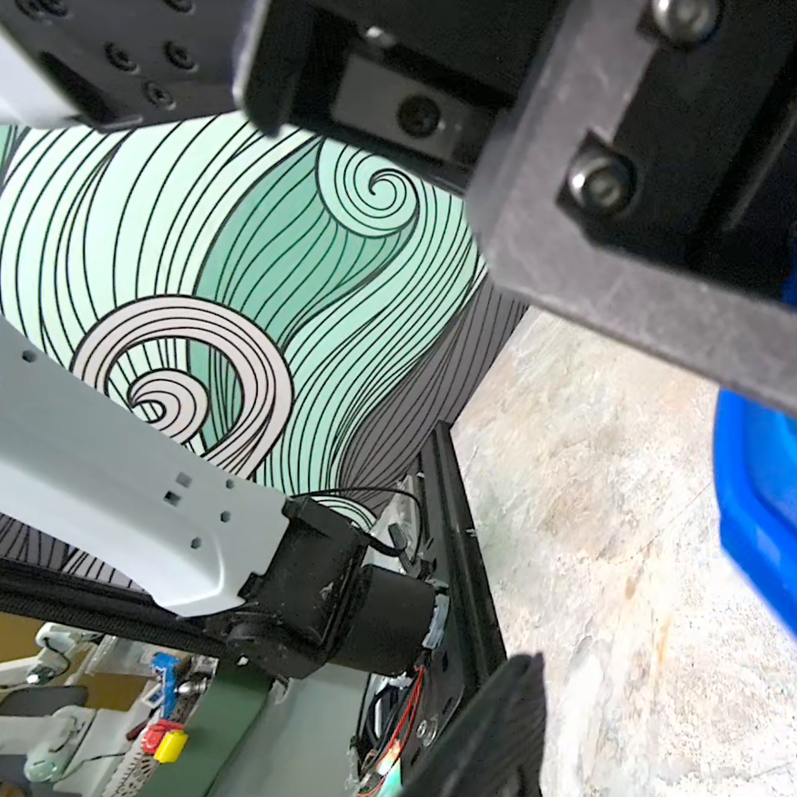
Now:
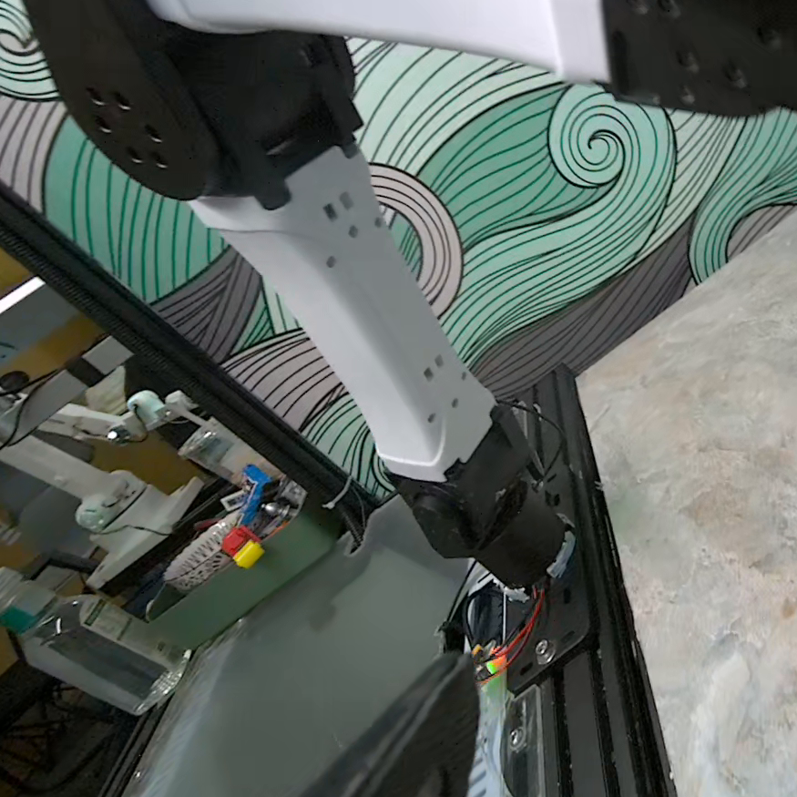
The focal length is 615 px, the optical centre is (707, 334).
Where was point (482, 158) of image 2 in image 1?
[260, 249]
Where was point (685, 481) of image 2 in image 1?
[541, 494]
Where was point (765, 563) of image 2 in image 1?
[609, 548]
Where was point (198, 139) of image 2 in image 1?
moved
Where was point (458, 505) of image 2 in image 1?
[274, 620]
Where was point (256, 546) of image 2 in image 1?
[177, 735]
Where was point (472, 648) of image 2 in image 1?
[370, 755]
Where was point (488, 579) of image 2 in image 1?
[379, 676]
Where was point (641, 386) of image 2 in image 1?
[502, 413]
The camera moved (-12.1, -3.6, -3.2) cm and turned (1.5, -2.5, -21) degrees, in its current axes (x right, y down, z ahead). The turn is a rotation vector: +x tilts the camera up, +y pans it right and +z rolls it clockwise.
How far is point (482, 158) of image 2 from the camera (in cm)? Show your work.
Match in image 1: (260, 249)
Lens distortion: small, but non-square pixels can throw off triangulation
Estimated depth ≈ 66.6 cm
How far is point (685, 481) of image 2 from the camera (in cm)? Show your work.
Match in image 1: (541, 494)
Lens distortion: small, but non-square pixels can throw off triangulation
Estimated depth ≈ 49.6 cm
